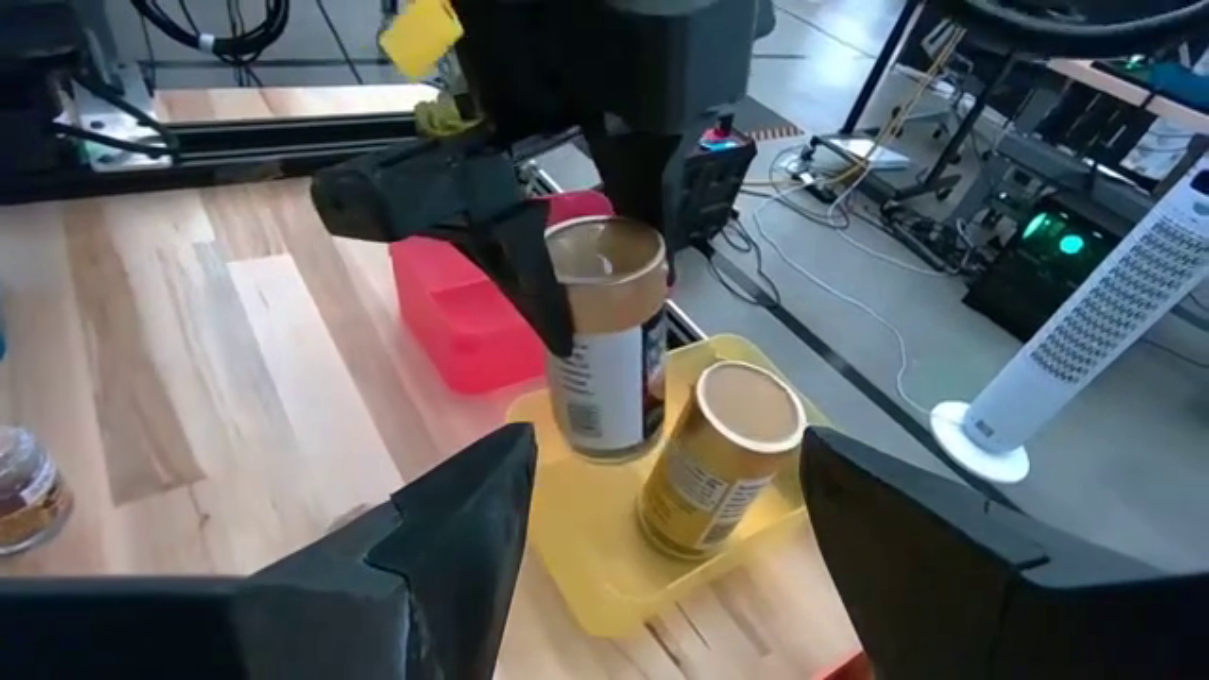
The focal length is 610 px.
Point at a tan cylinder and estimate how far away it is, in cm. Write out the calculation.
Location: (737, 435)
Opposite edges: (670, 438), (765, 486)
Size in pixels = √((765 − 670)² + (486 − 438)²) = 106 px
Actual size ≈ 5.4 cm
Depth = focal length × actual size ÷ size in pixels = 610 × 5.4 ÷ 106 = 31.1 cm
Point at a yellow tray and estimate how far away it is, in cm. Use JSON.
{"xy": [618, 582], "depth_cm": 34.4}
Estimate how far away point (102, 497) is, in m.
0.31
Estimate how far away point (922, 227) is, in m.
2.83
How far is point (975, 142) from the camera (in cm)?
300.9
